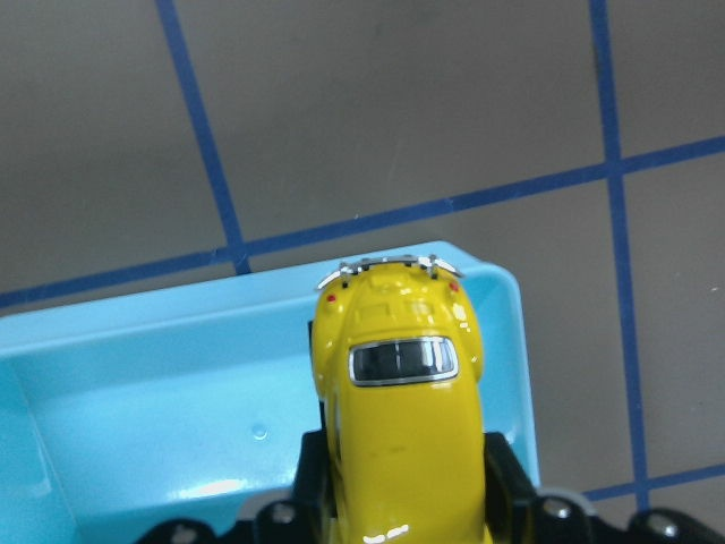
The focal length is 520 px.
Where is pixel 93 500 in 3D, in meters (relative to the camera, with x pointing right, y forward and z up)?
(-0.196, 0.371, -0.165)

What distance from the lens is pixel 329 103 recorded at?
0.31 metres

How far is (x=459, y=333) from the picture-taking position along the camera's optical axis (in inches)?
5.46

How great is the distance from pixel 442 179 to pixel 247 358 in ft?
0.56

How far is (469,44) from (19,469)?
0.39 m

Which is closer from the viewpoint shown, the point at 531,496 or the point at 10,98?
the point at 531,496

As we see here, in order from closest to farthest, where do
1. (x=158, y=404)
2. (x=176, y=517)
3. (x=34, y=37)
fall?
1. (x=34, y=37)
2. (x=158, y=404)
3. (x=176, y=517)

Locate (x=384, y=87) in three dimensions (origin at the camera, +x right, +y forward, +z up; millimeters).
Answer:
(9, 306, 105)

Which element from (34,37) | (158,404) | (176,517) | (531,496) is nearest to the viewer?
(531,496)

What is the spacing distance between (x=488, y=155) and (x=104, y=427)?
31.0 cm

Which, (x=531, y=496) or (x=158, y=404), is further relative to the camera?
(x=158, y=404)

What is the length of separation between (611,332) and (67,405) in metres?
0.37

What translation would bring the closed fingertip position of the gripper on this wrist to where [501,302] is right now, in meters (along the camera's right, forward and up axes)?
(0.051, 0.085, 0.044)

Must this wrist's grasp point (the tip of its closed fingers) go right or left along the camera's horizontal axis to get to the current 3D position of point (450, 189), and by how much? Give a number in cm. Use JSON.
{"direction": "right", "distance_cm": 3.9}

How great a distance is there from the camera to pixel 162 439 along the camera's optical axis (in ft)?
1.18

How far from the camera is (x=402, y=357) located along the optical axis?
13.0 cm

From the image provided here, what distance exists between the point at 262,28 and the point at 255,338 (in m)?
0.19

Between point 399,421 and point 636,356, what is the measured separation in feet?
0.92

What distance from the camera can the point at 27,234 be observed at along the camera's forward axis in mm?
326

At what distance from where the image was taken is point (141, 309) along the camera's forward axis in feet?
0.94

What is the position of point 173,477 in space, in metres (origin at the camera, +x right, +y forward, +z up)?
(-0.137, 0.366, -0.147)

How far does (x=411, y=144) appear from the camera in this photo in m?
0.31

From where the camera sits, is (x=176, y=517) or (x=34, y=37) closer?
(x=34, y=37)

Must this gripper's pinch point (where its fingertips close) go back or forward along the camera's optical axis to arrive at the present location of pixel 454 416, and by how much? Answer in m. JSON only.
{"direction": "back", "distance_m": 0.029}

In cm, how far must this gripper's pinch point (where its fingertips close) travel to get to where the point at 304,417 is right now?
20.6

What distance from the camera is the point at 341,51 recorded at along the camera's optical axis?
0.986 ft

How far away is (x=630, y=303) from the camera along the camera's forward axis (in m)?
0.34
